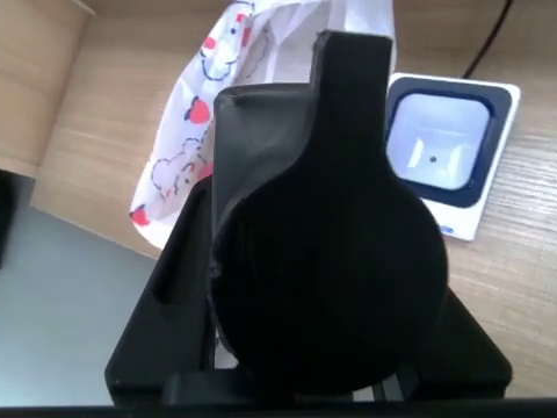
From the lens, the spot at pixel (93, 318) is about 138 centimeters away.
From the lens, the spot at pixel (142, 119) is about 51 centimeters away.
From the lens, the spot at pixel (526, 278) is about 31 centimeters away.
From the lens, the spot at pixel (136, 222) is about 36 centimeters away.
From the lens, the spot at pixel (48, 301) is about 149 centimeters away.
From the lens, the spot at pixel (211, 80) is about 42 centimeters away.
